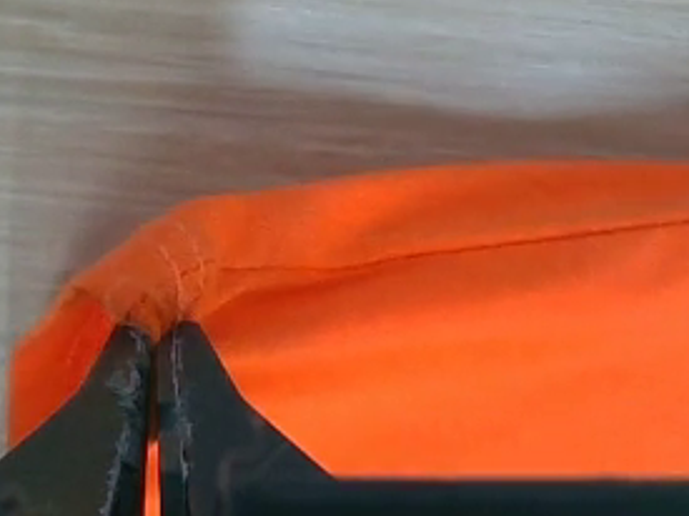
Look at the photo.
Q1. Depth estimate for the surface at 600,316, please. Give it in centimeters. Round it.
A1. 24 cm

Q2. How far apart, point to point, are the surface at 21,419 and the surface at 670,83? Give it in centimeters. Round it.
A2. 17 cm

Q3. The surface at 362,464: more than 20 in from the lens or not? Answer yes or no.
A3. No

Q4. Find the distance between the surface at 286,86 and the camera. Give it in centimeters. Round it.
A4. 22 cm

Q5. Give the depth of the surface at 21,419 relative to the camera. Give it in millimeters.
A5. 225 mm

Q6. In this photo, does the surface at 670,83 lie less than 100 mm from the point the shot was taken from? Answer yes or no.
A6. No

